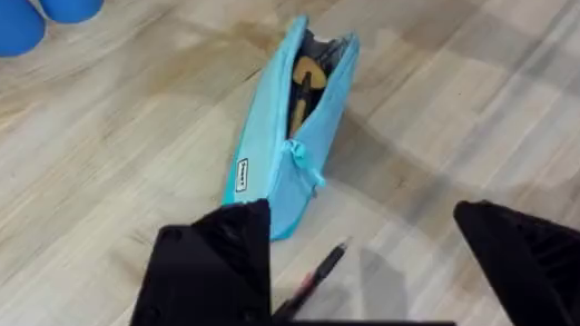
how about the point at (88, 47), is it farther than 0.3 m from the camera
yes
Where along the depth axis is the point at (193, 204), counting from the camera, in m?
0.418 m
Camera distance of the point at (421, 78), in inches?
19.9 in
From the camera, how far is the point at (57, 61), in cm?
46.3 cm
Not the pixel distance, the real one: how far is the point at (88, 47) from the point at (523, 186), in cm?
52.6 cm
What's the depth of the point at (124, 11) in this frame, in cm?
49.8 cm
